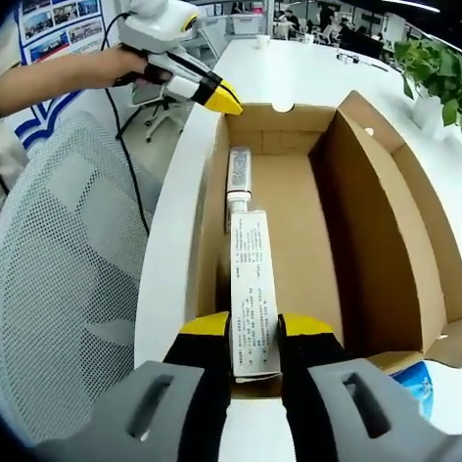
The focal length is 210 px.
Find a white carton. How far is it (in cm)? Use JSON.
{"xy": [253, 293], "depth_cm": 12.0}
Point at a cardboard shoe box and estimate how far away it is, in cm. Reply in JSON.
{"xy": [366, 258], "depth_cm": 18.0}
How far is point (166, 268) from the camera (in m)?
0.213
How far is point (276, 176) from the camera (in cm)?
27.8
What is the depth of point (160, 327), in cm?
17.9
